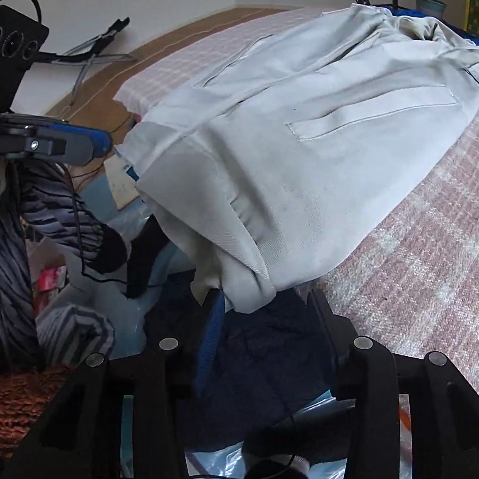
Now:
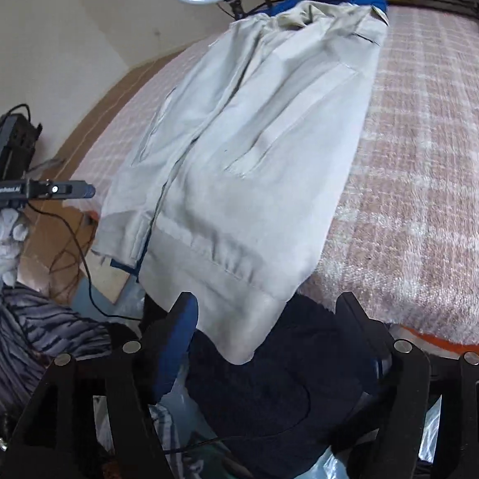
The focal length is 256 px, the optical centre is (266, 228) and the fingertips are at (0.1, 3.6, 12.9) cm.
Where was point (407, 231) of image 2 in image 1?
[435, 291]
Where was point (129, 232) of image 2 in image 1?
[159, 149]
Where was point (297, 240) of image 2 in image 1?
[326, 234]
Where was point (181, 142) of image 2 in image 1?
[253, 84]
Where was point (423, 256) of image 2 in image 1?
[437, 325]
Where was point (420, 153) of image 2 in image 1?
out of view
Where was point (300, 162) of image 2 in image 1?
[368, 156]
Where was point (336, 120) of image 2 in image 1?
[421, 136]
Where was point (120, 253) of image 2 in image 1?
[140, 165]
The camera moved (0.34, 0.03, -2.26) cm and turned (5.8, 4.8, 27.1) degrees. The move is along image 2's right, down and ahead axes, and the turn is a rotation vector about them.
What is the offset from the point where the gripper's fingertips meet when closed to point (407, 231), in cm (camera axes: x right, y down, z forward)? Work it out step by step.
Same point in image 1: (435, 291)
Lens distortion: too large to triangulate
Depth by eye ≈ 14.8 cm
Right of the camera ≈ 9.2 cm
Down from the camera ≈ 0.2 cm
Offset = (right, down, depth) − fingertips = (9.2, 0.2, 14.8) − (0.1, 3.6, 12.9) = (9.1, -3.4, 1.9) cm
Is that point where the fingertips would close? no
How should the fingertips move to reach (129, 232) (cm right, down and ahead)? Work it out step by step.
Same point in image 1: (159, 149)
Lens distortion: too large to triangulate
Depth by eye ≈ 22.8 cm
Right of the camera ≈ -13.6 cm
Down from the camera ≈ 0.4 cm
Offset = (right, down, depth) − fingertips = (-13.6, 0.4, 22.8) − (0.1, 3.6, 12.9) = (-13.7, -3.2, 9.9) cm
Is that point where the fingertips would close? no
